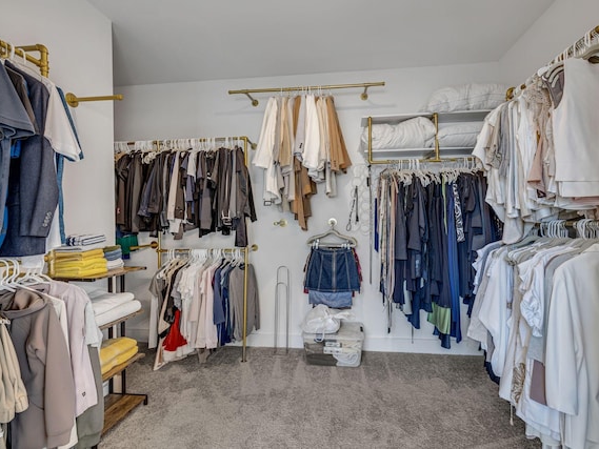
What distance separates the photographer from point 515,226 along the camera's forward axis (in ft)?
5.88

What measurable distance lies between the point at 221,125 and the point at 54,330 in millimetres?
2398

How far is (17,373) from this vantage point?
1.17 meters

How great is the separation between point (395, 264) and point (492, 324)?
2.86ft

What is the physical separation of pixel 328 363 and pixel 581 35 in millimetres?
2826

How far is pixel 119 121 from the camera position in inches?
134

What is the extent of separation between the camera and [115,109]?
11.1 ft

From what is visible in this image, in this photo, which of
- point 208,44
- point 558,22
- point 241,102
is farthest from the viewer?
point 241,102

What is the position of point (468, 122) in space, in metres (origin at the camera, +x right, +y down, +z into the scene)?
(1.41, -0.85, 2.54)

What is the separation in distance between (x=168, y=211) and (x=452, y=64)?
114 inches

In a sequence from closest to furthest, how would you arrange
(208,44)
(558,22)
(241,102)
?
(558,22) → (208,44) → (241,102)

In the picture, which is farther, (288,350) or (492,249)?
(288,350)

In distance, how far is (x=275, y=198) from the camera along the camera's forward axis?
9.08 ft

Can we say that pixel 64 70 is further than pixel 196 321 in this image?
No

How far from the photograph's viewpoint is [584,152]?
124 centimetres

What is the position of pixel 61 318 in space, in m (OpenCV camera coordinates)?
(-1.02, 0.40, 1.40)

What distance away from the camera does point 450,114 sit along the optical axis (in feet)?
8.14

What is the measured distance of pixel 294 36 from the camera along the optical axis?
245 centimetres

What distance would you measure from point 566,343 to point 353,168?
2.11 m

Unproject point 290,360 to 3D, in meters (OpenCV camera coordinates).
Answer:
(-0.08, 1.21, 2.81)

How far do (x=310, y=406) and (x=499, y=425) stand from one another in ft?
3.84

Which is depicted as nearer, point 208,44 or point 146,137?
point 208,44

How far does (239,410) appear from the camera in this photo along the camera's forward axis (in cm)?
209
